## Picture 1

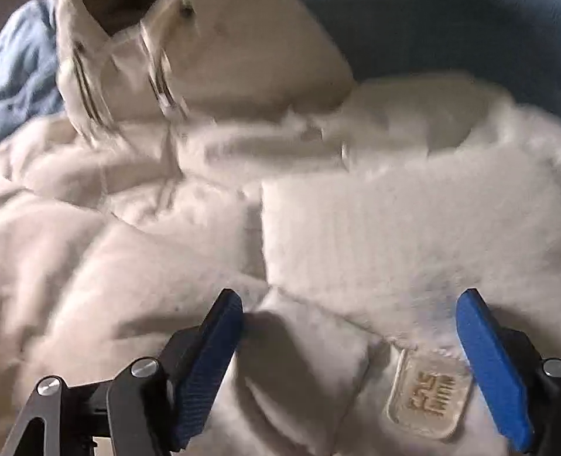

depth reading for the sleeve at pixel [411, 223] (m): 0.140
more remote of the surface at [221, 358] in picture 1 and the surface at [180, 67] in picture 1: surface at [180, 67] in picture 1
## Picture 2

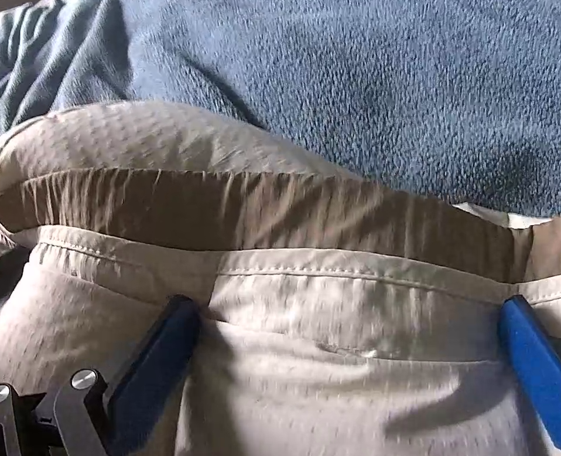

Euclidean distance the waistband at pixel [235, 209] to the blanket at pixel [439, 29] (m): 0.139
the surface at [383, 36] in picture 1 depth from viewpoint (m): 0.262
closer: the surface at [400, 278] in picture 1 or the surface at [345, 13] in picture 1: surface at [400, 278] in picture 1
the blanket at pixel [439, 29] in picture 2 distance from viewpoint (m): 0.153
